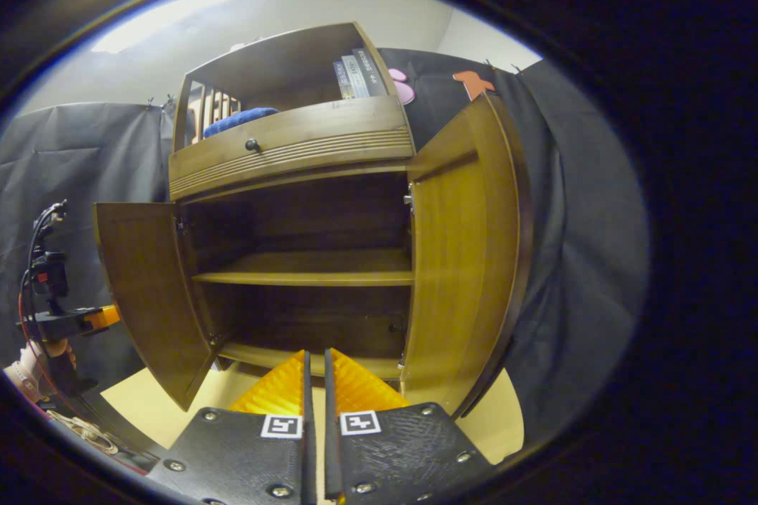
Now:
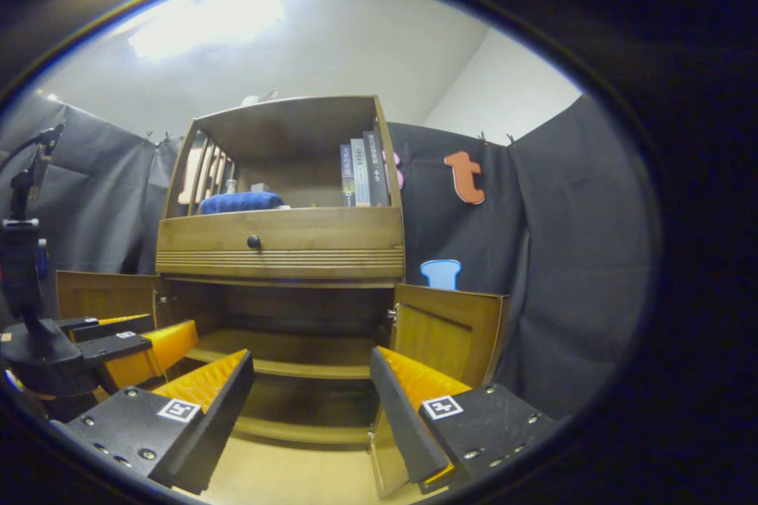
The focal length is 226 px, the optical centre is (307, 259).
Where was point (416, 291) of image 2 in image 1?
[422, 154]
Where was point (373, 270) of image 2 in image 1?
[377, 151]
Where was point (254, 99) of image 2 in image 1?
[240, 45]
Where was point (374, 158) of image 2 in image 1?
[368, 67]
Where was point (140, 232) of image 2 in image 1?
[160, 180]
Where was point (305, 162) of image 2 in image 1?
[308, 87]
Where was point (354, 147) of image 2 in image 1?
[346, 62]
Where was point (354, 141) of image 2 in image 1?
[345, 58]
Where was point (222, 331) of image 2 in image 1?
[250, 255]
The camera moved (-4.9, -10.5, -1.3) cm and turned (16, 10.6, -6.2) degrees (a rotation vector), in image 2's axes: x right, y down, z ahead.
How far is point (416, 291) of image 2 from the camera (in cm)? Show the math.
In image 1: (422, 154)
Lens distortion: too large to triangulate
Estimated depth ≈ 28.4 cm
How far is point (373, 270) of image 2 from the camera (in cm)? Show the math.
In image 1: (377, 151)
Lens distortion: too large to triangulate
Estimated depth ≈ 36.0 cm
